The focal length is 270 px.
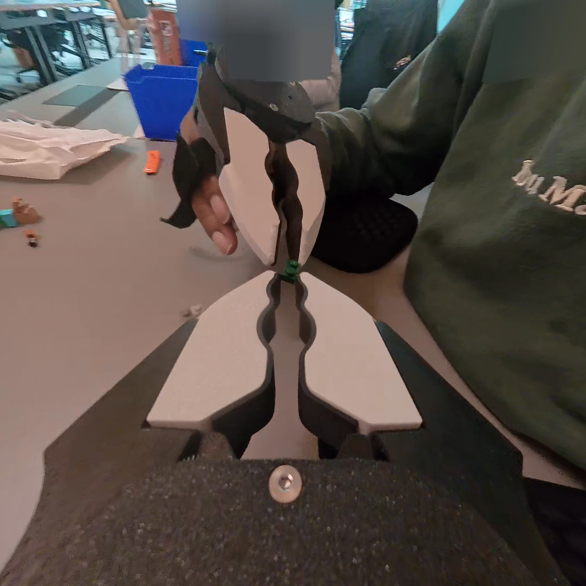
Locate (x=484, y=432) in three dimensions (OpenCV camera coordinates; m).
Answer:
(0.043, 0.032, 0.063)

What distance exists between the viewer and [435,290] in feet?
0.856

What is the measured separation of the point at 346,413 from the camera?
65 mm

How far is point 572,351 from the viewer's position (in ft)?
0.593

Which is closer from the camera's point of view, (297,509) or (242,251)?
(297,509)

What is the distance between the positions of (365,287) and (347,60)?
1.221 m

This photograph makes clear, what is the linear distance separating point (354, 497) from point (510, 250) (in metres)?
0.233

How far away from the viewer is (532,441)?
20.1 centimetres

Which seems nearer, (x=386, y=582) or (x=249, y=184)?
(x=386, y=582)

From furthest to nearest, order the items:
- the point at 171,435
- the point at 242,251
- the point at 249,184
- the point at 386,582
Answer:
1. the point at 242,251
2. the point at 249,184
3. the point at 171,435
4. the point at 386,582

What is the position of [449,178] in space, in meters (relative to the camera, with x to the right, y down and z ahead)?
(0.153, -0.113, 0.272)

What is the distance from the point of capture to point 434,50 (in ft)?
0.940

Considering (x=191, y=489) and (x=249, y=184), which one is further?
(x=249, y=184)

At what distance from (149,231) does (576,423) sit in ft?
1.374

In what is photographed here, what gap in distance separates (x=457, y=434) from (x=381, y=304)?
22.9 cm

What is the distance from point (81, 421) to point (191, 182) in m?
0.150

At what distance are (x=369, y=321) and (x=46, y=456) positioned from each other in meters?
0.201

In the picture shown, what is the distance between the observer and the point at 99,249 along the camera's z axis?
0.985 ft

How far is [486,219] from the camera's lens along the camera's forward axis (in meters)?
0.228

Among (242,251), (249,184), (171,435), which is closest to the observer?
(171,435)

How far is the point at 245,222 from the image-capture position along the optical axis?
0.475 ft

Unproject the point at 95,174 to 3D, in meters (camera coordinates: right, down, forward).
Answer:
(-0.302, -0.182, 0.417)

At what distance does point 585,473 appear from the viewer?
188 mm
